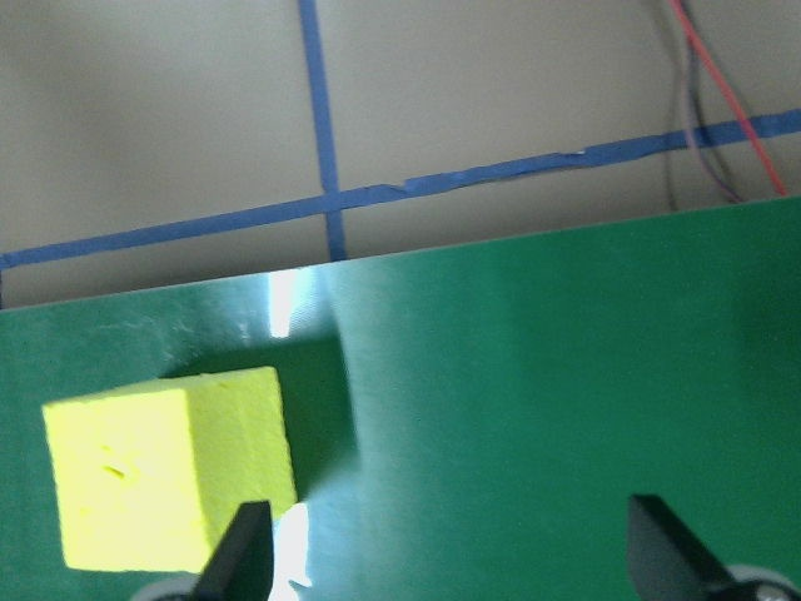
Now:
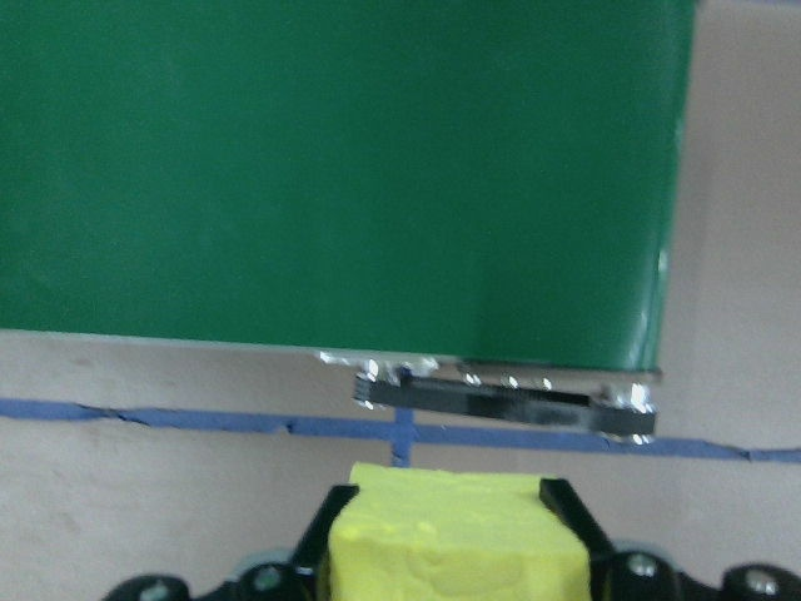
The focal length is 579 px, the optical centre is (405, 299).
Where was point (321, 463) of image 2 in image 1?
out of view
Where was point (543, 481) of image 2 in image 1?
on the gripper
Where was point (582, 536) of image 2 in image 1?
on the gripper
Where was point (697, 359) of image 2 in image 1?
out of view
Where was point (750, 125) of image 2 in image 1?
out of view
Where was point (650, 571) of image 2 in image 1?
on the gripper
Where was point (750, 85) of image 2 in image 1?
out of view
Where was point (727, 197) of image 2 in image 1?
out of view
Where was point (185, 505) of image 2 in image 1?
out of view
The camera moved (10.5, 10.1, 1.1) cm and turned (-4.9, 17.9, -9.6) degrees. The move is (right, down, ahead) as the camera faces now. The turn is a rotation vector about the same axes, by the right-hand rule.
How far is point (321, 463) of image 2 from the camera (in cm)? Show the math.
In image 1: out of view, so can't triangulate
Estimated depth ≈ 29.4 cm
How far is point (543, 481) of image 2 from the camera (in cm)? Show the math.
In image 1: it moves with the camera, so can't triangulate
Estimated depth ≈ 15.0 cm
